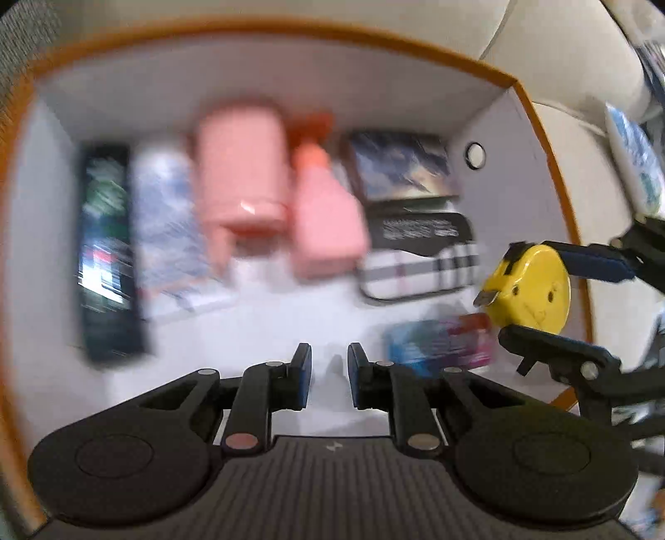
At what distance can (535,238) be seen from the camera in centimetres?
16.6

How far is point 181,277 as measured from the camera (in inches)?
6.42

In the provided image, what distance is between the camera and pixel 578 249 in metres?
0.131

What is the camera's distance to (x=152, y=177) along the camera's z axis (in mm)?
150

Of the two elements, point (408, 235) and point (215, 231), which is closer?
point (215, 231)

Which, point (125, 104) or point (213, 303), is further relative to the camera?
point (213, 303)

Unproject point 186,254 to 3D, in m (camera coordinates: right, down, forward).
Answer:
(-0.083, -0.012, 0.162)

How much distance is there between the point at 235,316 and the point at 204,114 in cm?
12.2

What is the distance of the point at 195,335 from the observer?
0.168 metres

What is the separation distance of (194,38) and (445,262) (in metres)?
0.204

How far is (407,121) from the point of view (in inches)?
7.74

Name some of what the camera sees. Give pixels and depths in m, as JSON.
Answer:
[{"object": "colourful small packet", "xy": [437, 340], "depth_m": 0.200}, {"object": "checked pouch", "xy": [420, 270], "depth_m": 0.202}]

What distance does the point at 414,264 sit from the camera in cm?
20.0

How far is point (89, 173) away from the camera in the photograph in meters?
0.129

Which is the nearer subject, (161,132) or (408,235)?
(161,132)

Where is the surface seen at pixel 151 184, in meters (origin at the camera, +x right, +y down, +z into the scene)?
(-0.105, -0.053, 0.150)

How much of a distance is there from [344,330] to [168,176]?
145 mm
